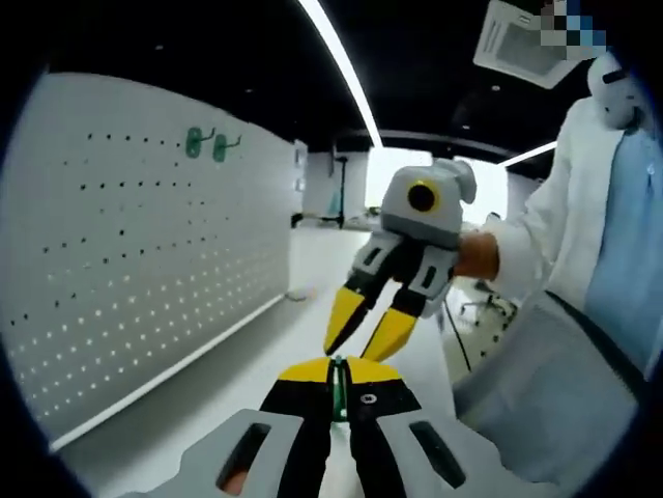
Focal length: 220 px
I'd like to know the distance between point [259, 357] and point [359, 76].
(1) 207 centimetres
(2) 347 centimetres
2

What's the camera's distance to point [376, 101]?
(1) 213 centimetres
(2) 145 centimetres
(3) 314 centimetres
3

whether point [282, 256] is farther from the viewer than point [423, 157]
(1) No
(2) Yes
1

